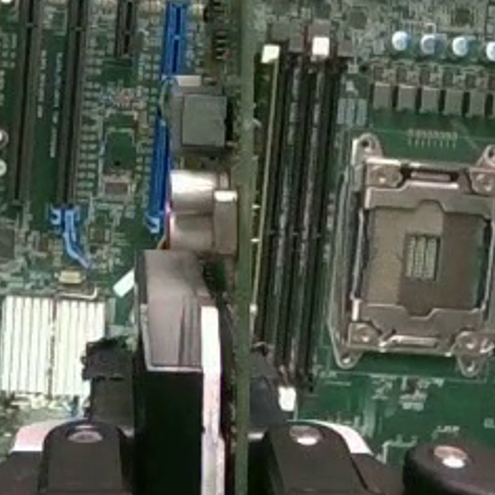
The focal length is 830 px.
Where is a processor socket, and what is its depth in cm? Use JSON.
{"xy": [422, 227], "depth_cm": 35.5}
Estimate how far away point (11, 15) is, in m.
0.346
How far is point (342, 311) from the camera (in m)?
0.355
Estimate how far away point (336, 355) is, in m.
0.358
